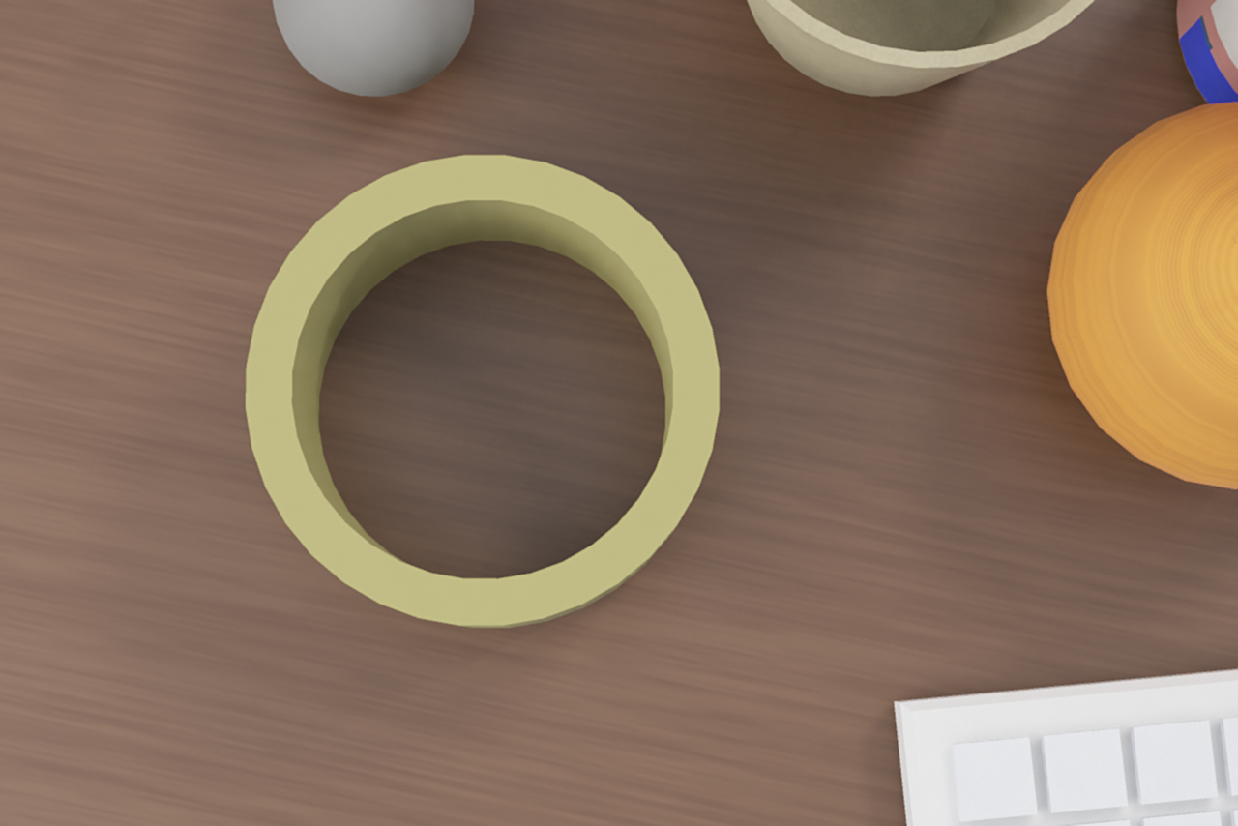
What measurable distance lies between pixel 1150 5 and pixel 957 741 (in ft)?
0.556

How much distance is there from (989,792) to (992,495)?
6.6 centimetres

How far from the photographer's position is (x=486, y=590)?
1.553 feet

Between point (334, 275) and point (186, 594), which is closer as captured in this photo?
point (334, 275)

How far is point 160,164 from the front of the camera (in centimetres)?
53.0

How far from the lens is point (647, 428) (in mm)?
525

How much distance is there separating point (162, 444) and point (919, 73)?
0.183 meters

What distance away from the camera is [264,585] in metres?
0.521

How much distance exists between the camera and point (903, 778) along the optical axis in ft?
1.686

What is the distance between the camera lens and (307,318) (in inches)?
18.88

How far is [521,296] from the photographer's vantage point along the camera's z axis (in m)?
0.528

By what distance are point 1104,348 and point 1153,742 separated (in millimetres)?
88

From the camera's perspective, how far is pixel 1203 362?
0.461 meters

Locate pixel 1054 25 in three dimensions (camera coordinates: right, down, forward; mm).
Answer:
(82, -73, 454)

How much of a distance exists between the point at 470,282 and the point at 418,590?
0.276 ft

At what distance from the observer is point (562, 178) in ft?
1.580

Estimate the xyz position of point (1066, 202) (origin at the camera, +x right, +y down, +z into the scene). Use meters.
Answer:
(0.099, -0.047, 0.531)

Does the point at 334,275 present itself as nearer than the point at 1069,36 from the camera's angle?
Yes

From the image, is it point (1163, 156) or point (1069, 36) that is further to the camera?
point (1069, 36)

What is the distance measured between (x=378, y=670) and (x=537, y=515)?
0.157ft

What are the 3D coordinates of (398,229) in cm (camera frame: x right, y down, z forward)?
(-4.5, -3.7, 49.0)
